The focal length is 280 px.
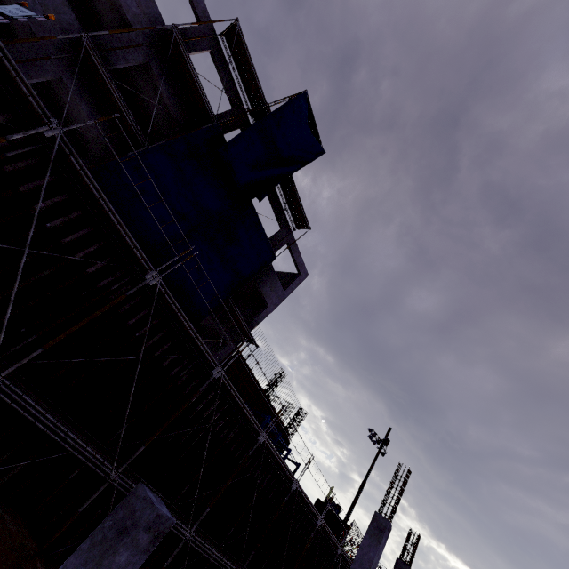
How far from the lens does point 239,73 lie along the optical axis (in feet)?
54.3

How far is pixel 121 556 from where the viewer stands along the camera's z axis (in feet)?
13.0

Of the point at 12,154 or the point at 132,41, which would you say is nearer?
the point at 12,154

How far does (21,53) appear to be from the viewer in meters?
10.5

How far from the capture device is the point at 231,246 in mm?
15602

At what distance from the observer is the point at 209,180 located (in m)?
14.3

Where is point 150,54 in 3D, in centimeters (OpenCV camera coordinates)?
(-635, -1091, 1351)

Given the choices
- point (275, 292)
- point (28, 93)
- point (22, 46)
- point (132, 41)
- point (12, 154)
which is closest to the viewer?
point (28, 93)

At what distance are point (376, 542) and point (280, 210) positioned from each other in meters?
18.2

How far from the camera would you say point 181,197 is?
13.4 metres

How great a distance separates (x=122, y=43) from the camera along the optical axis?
12664 millimetres

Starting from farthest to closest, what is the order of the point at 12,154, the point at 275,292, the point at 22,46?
the point at 275,292, the point at 22,46, the point at 12,154

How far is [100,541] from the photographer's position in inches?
160

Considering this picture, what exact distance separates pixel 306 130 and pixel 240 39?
19.3 feet

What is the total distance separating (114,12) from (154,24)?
2169 mm

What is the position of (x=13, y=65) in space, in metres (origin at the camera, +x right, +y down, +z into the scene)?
(-5.51, -4.46, 5.79)

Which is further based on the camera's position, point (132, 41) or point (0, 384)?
point (132, 41)

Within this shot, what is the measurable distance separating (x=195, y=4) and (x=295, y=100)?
6.82 meters

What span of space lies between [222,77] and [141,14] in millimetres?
4429

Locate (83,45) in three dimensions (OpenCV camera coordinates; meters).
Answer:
(-7.35, -8.71, 10.38)

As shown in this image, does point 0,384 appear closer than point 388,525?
Yes

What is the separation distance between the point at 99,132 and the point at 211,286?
8.34m

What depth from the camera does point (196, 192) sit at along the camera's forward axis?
13852mm
